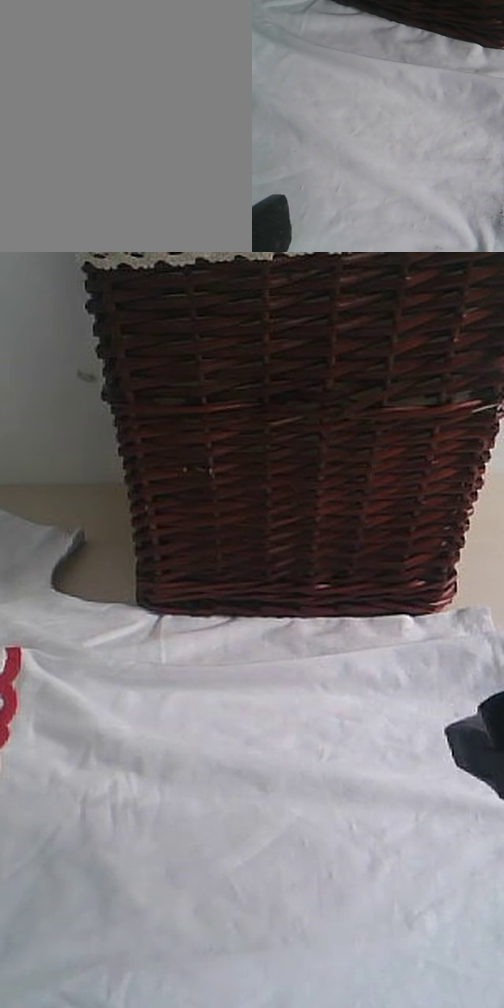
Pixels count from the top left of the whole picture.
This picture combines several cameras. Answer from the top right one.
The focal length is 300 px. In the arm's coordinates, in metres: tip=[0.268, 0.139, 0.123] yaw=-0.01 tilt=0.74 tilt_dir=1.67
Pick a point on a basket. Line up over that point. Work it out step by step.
Basket: at (464, 18)
Going straight down, the gripper lands at: (414, 234)
Offset right in the picture ~ 0.053 m
Offset up in the picture ~ 0.210 m
Picture right, in the arm's axes = (cos(yaw), sin(yaw)) = (cos(-0.01), sin(-0.01)) = (1.000, -0.010)
Picture up, in the arm's axes = (-sin(yaw), cos(yaw)) = (0.010, 1.000)
Move = offset right * picture right + offset up * picture up = 0.053 * (1.000, -0.010) + 0.210 * (0.010, 1.000) = (0.055, 0.209) m
Goal = tip + move = (0.268, 0.139) + (0.055, 0.209) = (0.323, 0.348) m
Length of the move = sqrt(0.055**2 + 0.209**2) = 0.216 m
Lined up before the move (within 0.02 m)? 0.216 >= 0.02, so no
